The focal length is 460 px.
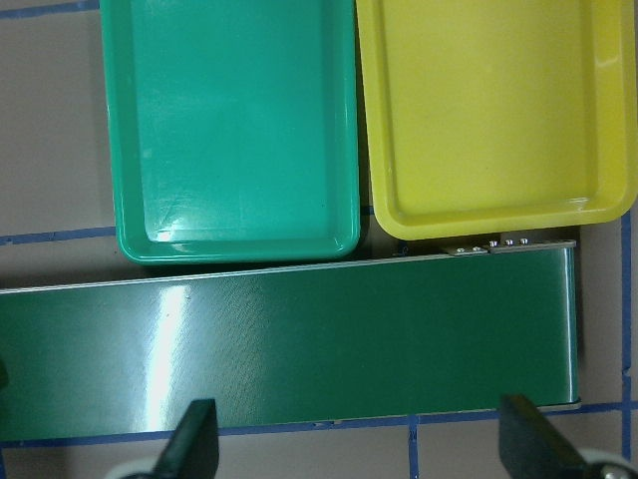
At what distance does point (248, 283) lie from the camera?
0.437 m

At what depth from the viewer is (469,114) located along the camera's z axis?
48.2cm

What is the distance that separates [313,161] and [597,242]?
315 mm

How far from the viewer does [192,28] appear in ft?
1.572

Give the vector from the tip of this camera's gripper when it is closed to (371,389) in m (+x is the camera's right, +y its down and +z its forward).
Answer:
(0.036, 0.086, 0.284)

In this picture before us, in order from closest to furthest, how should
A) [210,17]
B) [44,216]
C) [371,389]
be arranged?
[371,389] → [210,17] → [44,216]

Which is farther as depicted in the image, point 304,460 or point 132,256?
point 304,460

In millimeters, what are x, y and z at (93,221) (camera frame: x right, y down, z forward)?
(-249, -20, 507)

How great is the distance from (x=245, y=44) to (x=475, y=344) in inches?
14.84

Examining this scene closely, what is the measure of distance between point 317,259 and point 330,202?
0.208ft

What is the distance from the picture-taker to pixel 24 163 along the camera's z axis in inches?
19.80

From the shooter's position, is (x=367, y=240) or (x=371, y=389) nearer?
(x=371, y=389)

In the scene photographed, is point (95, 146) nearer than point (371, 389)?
No

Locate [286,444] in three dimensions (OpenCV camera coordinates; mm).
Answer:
(-39, 233, 528)

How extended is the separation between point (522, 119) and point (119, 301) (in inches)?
17.48

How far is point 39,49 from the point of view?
48.9cm

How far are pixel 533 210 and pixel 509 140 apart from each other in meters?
0.077

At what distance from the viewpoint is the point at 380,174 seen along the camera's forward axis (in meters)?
0.465

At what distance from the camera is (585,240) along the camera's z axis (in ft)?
1.619

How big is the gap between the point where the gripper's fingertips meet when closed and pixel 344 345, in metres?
0.284

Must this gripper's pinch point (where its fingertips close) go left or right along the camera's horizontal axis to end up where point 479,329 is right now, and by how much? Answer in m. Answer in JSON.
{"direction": "right", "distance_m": 0.137}

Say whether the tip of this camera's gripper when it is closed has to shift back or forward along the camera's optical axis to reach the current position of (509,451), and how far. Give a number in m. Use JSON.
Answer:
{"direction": "back", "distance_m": 0.023}

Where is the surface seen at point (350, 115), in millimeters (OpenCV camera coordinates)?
(29, -125, 466)

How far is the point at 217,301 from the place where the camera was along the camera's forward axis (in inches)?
17.33

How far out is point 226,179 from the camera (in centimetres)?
49.5

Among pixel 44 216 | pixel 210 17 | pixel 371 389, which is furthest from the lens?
pixel 44 216
